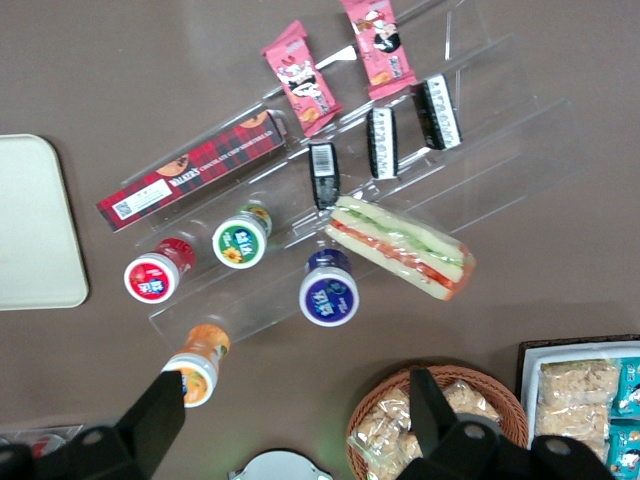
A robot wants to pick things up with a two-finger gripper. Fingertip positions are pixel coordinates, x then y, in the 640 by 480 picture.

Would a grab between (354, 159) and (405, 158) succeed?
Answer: Yes

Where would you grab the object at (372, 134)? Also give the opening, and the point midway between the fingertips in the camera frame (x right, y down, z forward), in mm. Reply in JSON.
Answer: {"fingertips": [[356, 145], [402, 140]], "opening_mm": 52, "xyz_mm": [62, -110, 432]}

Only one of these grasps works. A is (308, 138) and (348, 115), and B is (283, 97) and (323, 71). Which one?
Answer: B

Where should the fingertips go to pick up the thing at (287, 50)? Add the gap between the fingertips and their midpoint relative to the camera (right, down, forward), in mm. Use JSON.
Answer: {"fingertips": [[268, 78], [337, 88]], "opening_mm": 89, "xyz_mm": [-27, -199, 487]}

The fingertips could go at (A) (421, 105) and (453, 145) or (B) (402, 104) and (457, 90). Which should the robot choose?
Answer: B

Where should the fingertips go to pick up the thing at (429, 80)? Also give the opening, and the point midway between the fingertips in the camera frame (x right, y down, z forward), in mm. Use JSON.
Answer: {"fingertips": [[412, 122], [456, 105]], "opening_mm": 51, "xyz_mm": [121, -140, 422]}

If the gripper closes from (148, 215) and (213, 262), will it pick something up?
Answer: No

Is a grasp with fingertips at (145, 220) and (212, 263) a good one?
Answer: No

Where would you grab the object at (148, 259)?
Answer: [[136, 247], [183, 294]]

